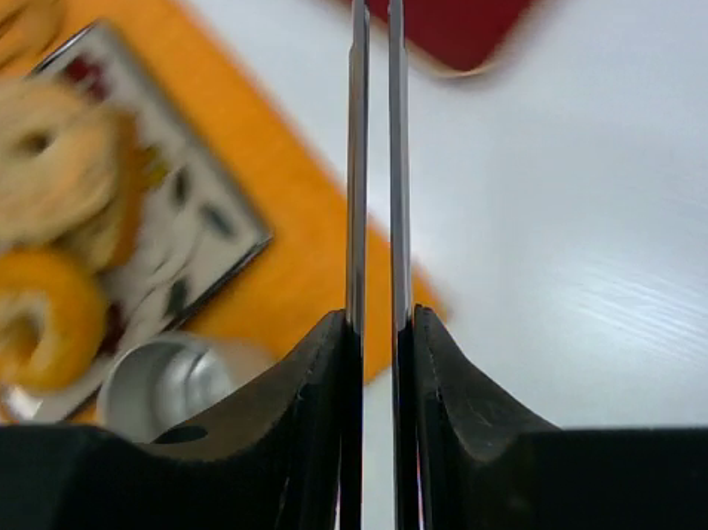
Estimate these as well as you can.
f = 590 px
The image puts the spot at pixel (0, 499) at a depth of 3.4 centimetres.
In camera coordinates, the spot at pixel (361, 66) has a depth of 37.6 centimetres.
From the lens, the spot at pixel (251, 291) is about 38.3 centimetres away.
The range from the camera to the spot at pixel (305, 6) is 39.9 centimetres.
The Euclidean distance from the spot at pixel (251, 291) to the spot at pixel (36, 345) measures 13.0 centimetres.
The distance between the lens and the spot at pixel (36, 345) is 36.9 centimetres.
